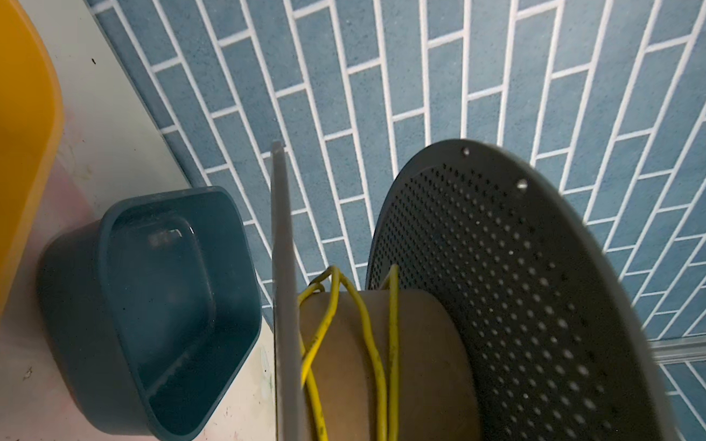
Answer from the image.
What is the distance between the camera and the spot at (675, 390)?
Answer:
Approximately 755 mm.
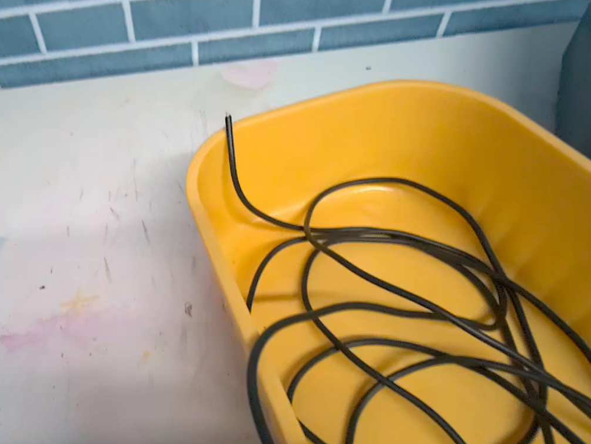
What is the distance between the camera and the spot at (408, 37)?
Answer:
Approximately 479 mm.
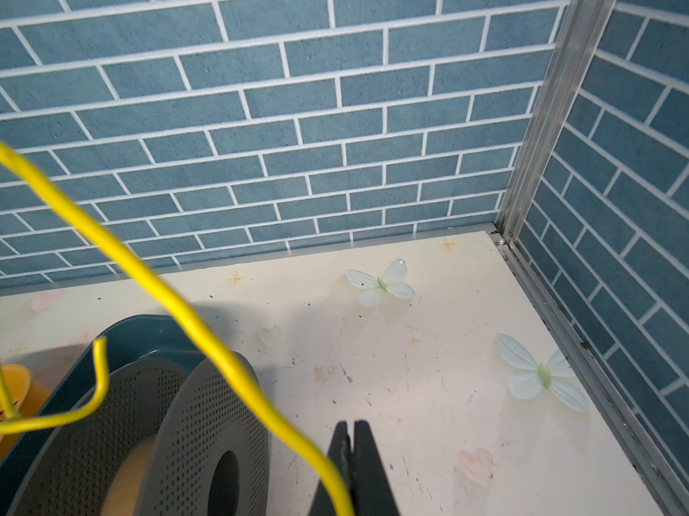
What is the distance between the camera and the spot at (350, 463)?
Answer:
Approximately 72 mm.
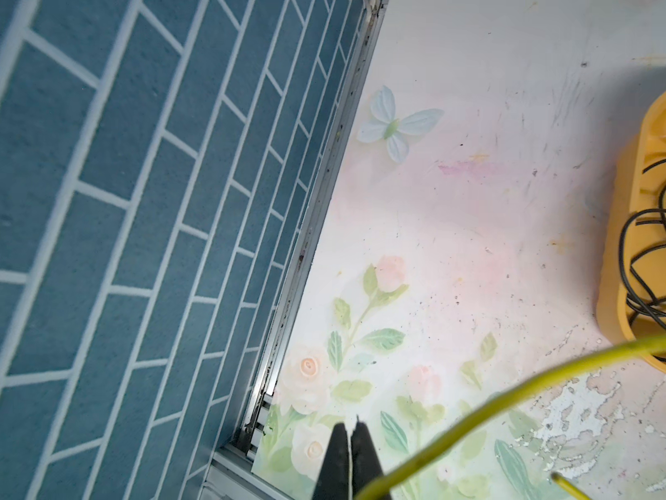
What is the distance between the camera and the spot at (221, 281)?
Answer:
Approximately 336 mm.
